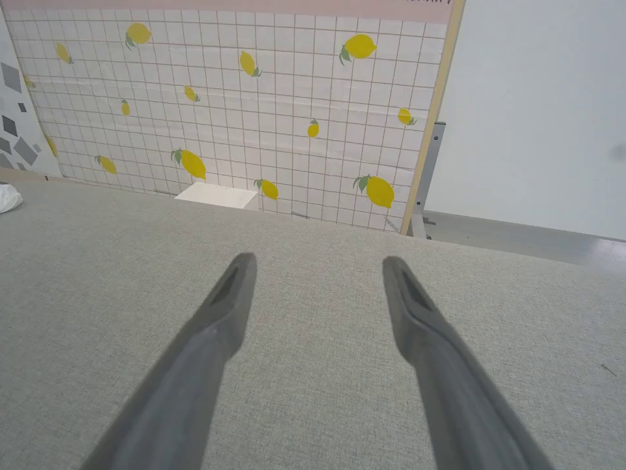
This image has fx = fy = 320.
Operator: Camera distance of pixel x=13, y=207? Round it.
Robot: 0.44 m
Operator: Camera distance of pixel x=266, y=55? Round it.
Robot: 0.81 m
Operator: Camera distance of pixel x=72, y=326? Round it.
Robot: 0.27 m
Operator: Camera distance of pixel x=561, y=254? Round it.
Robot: 1.06 m
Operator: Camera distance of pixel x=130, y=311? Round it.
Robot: 0.29 m
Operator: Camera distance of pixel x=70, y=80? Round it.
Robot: 0.97 m
